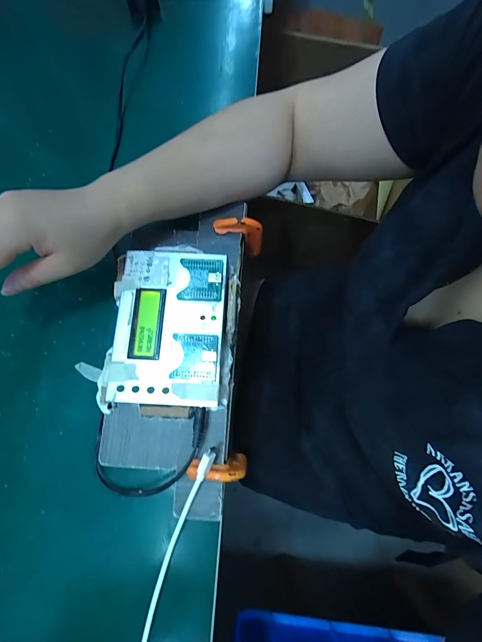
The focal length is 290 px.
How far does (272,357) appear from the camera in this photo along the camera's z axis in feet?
1.444

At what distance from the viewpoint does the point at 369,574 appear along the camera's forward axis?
0.793m

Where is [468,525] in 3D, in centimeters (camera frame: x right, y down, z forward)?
(11.8, 10.6, 15.2)

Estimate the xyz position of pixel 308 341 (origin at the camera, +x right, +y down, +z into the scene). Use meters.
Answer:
(0.098, 0.030, 0.425)

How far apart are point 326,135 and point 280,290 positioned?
0.810ft

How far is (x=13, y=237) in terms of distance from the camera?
218 mm

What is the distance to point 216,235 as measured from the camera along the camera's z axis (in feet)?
1.049

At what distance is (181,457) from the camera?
268 mm

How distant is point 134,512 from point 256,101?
417 mm

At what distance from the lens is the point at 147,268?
0.922 ft

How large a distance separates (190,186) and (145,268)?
0.093 m

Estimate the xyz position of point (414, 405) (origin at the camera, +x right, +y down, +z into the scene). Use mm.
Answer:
(111, 54, 188)

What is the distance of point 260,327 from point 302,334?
2.78 inches

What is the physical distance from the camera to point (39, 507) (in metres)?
0.279

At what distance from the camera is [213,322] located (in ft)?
0.887

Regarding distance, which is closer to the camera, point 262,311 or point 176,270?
point 176,270

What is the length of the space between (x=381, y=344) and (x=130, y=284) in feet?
0.740

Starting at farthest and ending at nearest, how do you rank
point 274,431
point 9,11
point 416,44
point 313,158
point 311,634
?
1. point 311,634
2. point 9,11
3. point 274,431
4. point 313,158
5. point 416,44

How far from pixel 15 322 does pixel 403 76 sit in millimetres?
424

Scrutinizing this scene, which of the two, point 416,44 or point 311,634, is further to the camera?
point 311,634

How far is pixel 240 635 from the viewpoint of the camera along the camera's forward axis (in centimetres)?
51.4

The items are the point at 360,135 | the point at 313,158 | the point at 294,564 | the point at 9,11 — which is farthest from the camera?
the point at 294,564

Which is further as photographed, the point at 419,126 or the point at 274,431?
the point at 274,431
